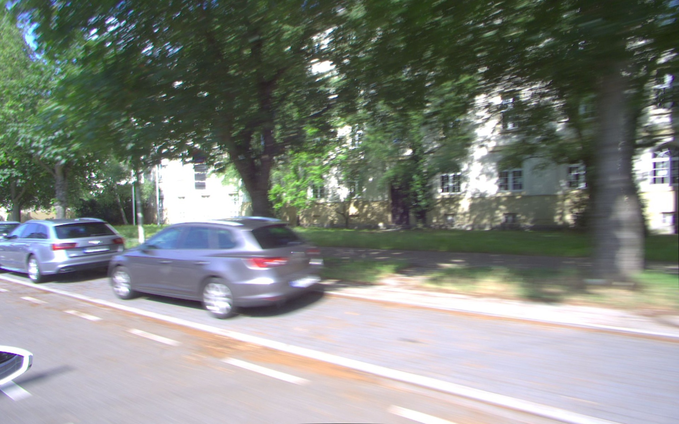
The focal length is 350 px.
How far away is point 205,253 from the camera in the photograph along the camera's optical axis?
5.37 m

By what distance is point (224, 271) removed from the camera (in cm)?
512

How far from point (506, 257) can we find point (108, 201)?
40558mm

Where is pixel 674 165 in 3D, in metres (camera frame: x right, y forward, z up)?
(21.00, 21.76, 3.21)

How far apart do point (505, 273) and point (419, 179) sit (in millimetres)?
15941

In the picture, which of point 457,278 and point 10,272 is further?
point 10,272

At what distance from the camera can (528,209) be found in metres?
22.7

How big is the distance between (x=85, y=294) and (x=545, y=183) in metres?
24.0

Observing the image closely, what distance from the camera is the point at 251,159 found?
1021 cm

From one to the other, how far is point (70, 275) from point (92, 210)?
39.0m

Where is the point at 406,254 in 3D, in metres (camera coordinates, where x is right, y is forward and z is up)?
(2.07, 10.82, -1.08)

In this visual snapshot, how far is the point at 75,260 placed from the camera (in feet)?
26.7

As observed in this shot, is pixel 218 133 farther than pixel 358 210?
No

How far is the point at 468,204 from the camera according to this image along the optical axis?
80.9ft

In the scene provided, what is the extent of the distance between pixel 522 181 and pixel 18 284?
25.2 meters

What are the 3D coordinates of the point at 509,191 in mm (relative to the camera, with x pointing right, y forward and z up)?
(11536, 23668, 1781)

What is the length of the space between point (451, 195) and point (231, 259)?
2272cm

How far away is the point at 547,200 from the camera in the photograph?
22.1 meters

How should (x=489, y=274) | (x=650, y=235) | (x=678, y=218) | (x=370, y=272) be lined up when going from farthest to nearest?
(x=678, y=218), (x=650, y=235), (x=370, y=272), (x=489, y=274)

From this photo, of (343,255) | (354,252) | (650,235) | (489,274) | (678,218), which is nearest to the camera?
(489,274)

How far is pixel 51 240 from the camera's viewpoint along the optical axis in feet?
26.6

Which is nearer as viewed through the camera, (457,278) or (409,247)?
(457,278)

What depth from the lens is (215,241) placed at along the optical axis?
544 centimetres
